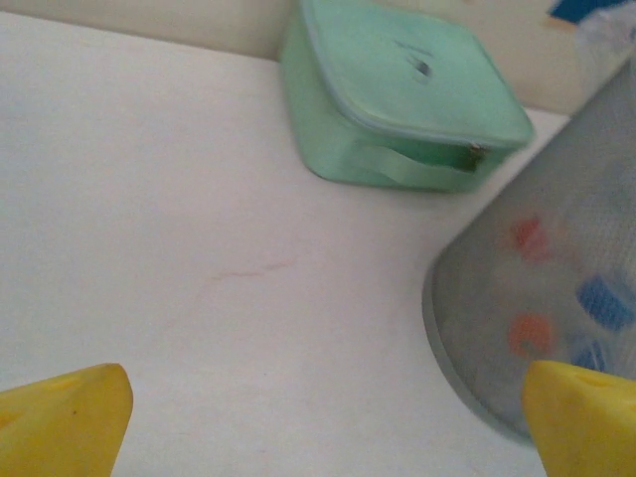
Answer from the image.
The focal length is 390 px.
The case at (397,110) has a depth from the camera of 36cm.
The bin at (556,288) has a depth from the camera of 27cm.
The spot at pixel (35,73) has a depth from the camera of 35cm.
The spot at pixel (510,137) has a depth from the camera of 41cm.
